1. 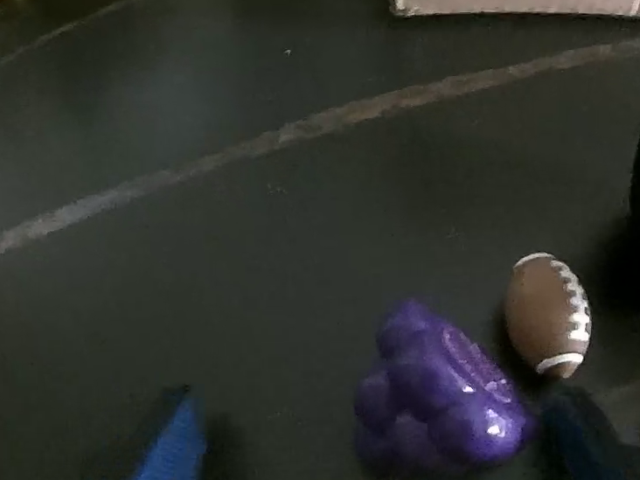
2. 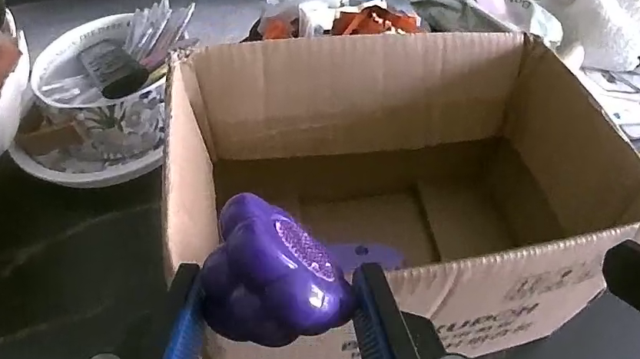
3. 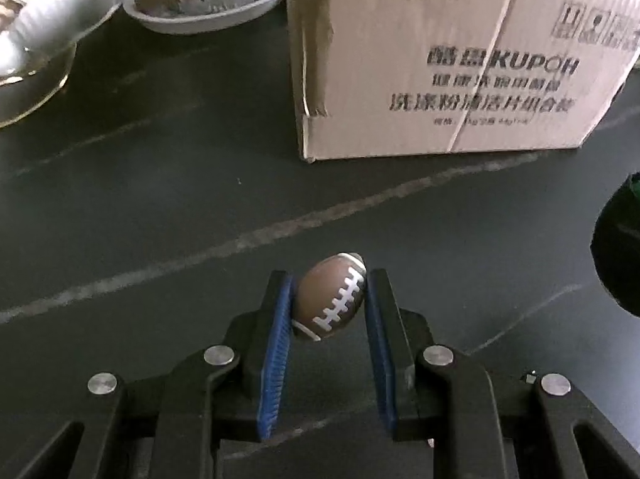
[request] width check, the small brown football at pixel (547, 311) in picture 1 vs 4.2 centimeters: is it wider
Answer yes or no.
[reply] No
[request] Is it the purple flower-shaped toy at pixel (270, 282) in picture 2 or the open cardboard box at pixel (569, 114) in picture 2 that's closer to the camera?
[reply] Of the two, the purple flower-shaped toy at pixel (270, 282) in picture 2 and the open cardboard box at pixel (569, 114) in picture 2, the one nearest the camera is the purple flower-shaped toy.
